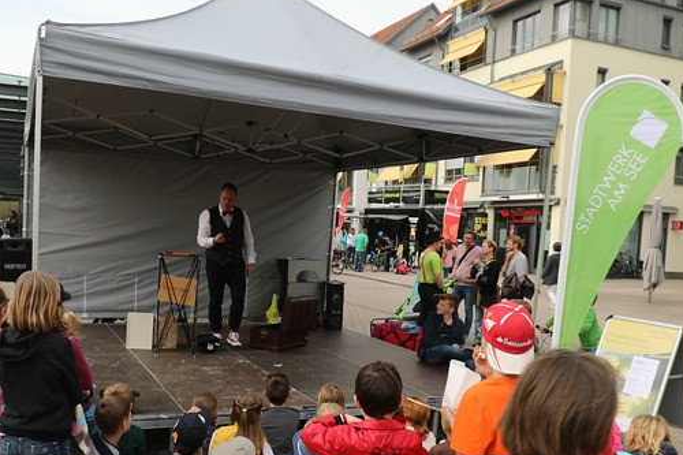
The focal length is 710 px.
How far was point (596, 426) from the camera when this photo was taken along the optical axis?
153 centimetres

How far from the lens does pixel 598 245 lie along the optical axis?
18.1 feet

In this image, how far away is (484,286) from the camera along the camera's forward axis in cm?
1164

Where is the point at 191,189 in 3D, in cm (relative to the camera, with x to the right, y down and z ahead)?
(-220, -54, 1020)

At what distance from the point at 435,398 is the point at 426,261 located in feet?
12.5

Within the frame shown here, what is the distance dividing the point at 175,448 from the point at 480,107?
386 centimetres

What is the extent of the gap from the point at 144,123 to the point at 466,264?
4991 millimetres

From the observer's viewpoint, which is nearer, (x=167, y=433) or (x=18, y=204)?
(x=167, y=433)

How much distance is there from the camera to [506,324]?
2.65 meters

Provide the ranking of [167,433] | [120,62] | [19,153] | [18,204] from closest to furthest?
[120,62] < [167,433] < [19,153] < [18,204]

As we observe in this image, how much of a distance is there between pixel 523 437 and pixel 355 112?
430cm

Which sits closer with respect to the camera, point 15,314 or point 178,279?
point 15,314

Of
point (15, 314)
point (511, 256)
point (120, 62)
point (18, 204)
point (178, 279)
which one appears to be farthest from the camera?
point (18, 204)

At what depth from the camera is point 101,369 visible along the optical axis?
6231mm

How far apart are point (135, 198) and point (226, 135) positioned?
1.62 meters

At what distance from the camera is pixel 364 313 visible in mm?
15179

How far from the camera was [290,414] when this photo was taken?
456 cm

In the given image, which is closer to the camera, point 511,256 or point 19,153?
point 511,256

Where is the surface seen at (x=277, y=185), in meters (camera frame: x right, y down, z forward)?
(-0.99, -0.62, 10.73)

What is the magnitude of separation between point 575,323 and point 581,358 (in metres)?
3.96

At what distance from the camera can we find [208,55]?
4982mm

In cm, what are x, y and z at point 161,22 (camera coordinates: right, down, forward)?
(-139, -156, 545)

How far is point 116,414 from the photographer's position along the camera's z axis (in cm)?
386
